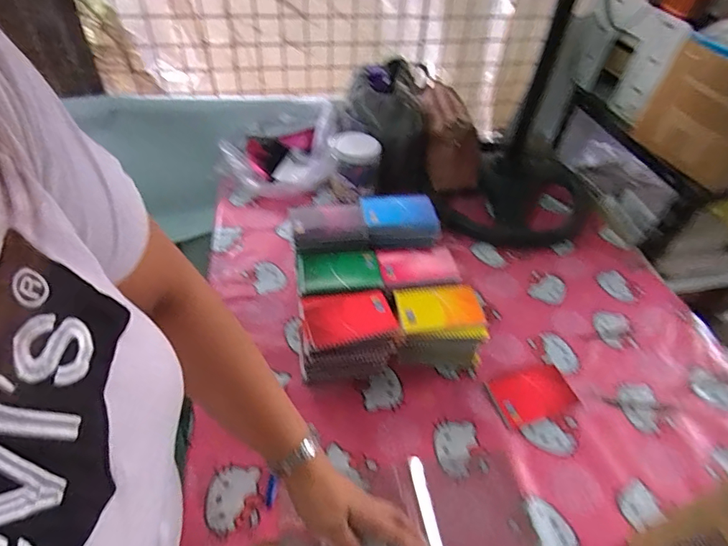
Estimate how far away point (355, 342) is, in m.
0.655
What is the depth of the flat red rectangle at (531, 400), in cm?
69.8
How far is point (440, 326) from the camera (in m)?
0.682
